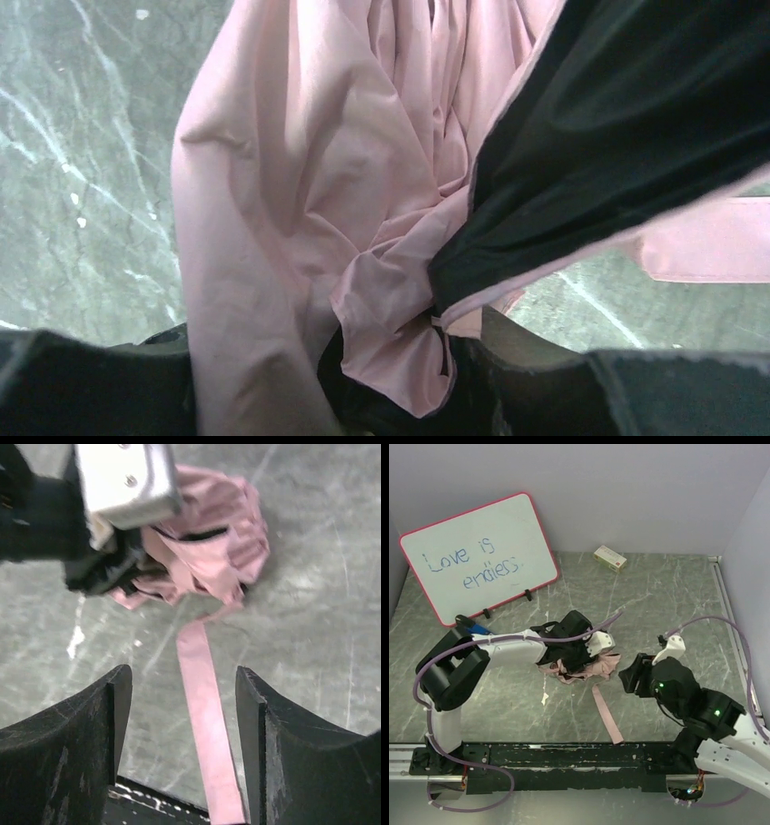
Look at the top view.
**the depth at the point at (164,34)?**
Approximately 147 millimetres.

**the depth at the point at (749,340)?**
Approximately 149 millimetres.

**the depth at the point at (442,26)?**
Approximately 126 millimetres.

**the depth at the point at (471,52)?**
Approximately 130 millimetres.

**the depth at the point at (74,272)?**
Approximately 181 millimetres.

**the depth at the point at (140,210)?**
Approximately 168 millimetres.

